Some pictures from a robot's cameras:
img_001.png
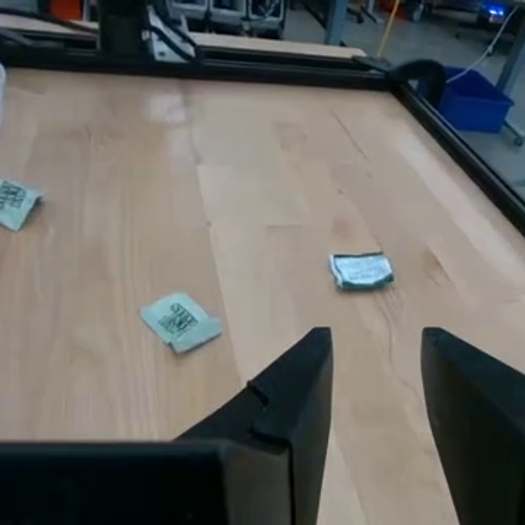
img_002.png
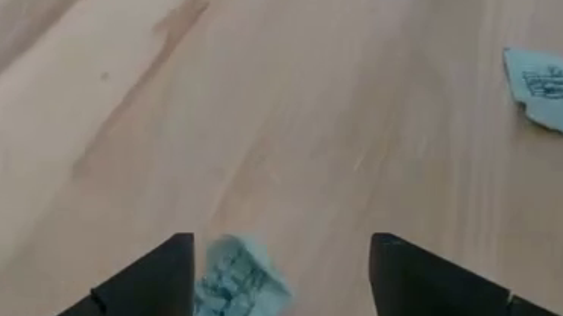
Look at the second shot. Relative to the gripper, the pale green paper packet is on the right.
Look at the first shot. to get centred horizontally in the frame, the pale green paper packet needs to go right.
